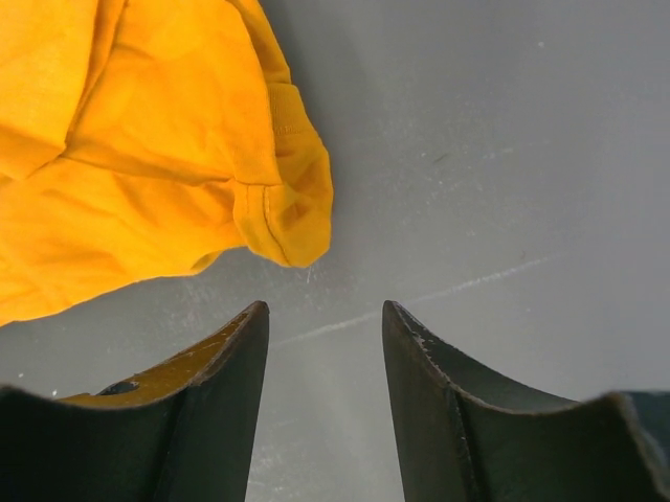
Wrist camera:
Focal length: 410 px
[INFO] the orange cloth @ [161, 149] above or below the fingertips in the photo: Above.
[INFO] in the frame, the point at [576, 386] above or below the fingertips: Below.
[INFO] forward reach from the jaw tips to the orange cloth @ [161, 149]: 6.9 centimetres.
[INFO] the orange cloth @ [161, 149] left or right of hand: Left.
